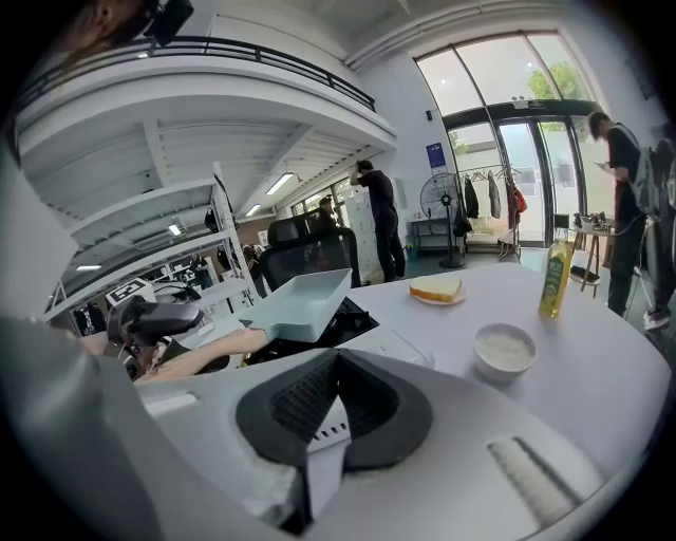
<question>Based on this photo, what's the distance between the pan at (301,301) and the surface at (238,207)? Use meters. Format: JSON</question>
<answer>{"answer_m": 5.10}</answer>
